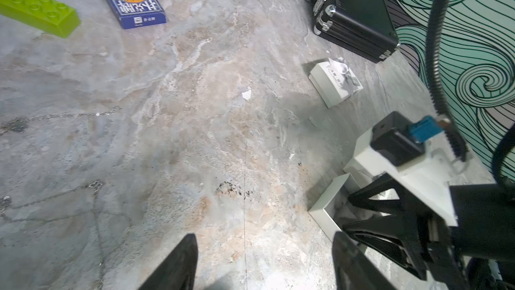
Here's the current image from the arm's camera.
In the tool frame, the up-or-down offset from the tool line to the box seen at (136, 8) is 10.9 centimetres up.
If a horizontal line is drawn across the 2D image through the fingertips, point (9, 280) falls below it.
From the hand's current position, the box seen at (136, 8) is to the left.
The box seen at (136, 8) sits 26.6 centimetres from the camera.
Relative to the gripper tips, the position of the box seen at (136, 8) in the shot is higher.
